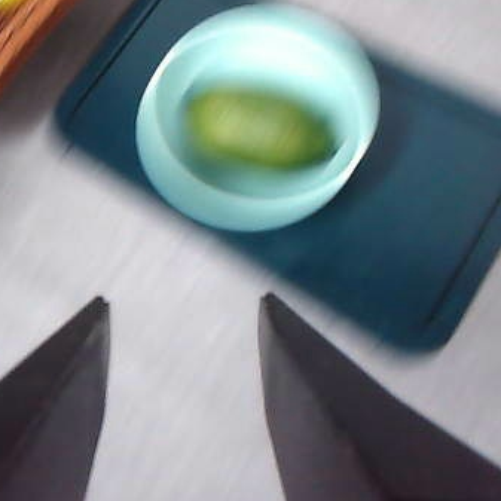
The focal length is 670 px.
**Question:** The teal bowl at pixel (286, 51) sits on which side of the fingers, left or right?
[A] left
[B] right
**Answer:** [B] right

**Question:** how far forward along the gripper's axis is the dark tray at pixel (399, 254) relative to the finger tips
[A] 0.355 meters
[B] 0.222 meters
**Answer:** [B] 0.222 meters

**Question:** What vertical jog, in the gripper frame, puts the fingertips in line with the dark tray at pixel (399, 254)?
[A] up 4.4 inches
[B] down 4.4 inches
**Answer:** [B] down 4.4 inches

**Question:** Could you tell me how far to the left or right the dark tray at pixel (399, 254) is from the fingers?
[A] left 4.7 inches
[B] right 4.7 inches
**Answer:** [B] right 4.7 inches

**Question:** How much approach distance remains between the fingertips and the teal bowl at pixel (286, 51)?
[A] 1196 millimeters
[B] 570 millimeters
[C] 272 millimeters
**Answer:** [C] 272 millimeters

